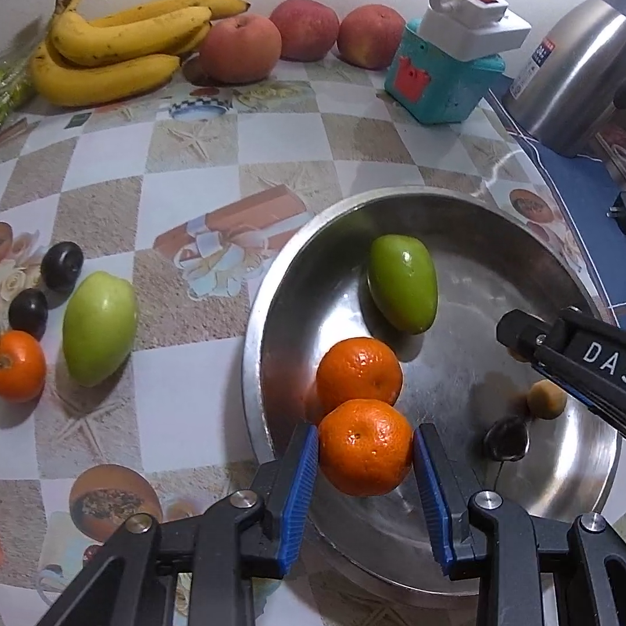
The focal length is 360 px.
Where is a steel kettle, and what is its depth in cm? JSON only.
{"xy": [582, 74], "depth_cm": 26.0}
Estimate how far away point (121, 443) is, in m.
0.138
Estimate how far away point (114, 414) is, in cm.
14.1
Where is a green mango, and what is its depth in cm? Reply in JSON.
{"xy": [403, 282], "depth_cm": 17.4}
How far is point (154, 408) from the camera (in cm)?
14.9
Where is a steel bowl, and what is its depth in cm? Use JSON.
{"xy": [274, 301], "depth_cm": 15.1}
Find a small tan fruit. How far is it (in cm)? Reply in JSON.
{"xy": [546, 400], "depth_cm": 19.1}
